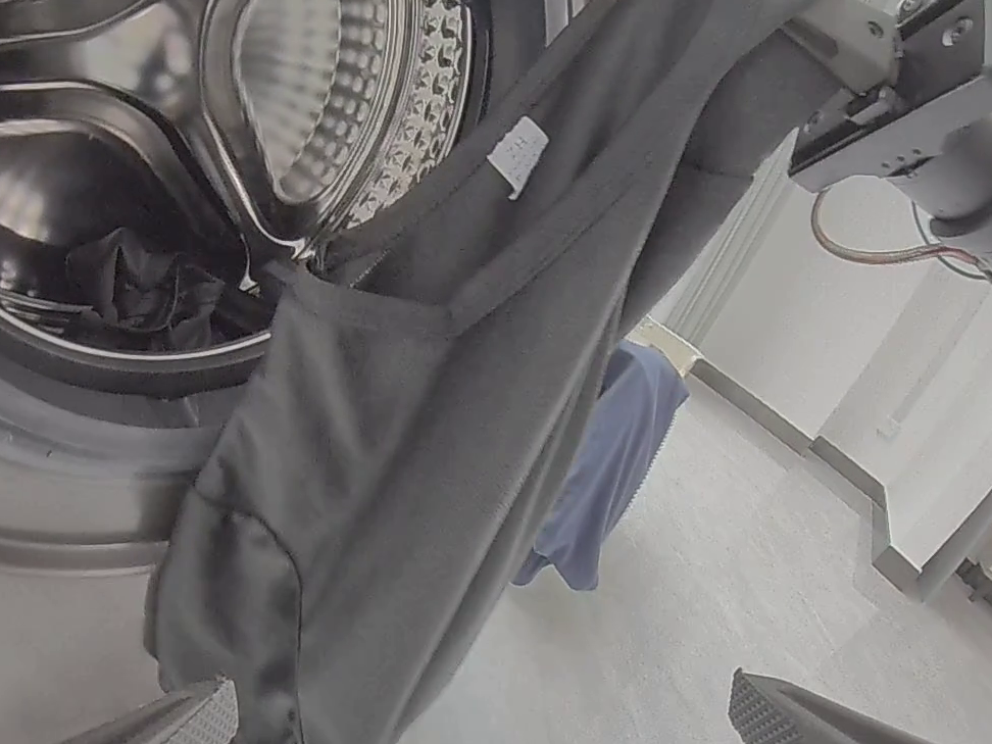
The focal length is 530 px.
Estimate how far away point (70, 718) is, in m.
0.288
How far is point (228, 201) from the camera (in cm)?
44.8
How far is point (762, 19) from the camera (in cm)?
11.9
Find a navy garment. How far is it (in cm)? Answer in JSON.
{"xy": [639, 401], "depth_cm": 60.4}
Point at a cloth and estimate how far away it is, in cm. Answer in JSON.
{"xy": [442, 434], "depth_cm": 18.0}
